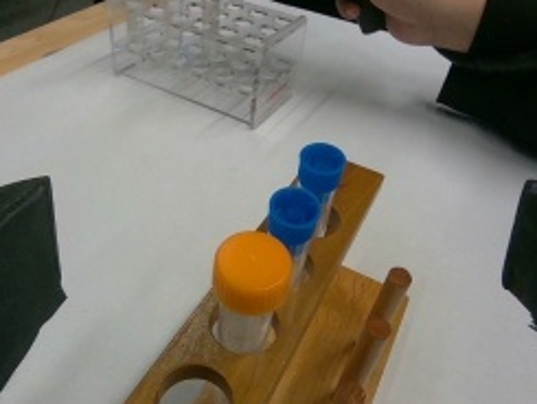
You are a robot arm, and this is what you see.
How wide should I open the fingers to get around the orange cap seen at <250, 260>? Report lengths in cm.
2.0
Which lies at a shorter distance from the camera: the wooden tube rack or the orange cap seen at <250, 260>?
orange cap
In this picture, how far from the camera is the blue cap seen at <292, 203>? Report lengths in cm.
15.4
